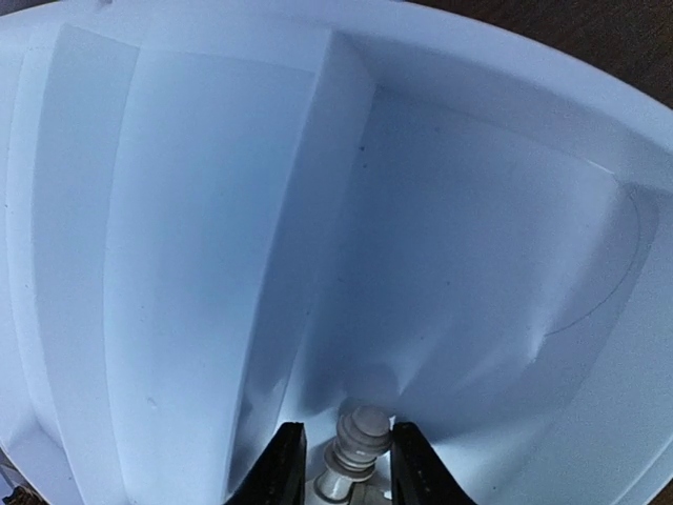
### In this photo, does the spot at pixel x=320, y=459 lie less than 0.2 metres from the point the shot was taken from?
yes

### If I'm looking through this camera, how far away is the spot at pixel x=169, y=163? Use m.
0.097 metres

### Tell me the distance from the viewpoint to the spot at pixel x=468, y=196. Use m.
0.077 metres

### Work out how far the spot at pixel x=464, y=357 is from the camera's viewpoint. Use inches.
3.3 inches

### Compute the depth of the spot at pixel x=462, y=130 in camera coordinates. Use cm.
7.4 centimetres

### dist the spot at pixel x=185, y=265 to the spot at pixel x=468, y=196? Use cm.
8.2 centimetres

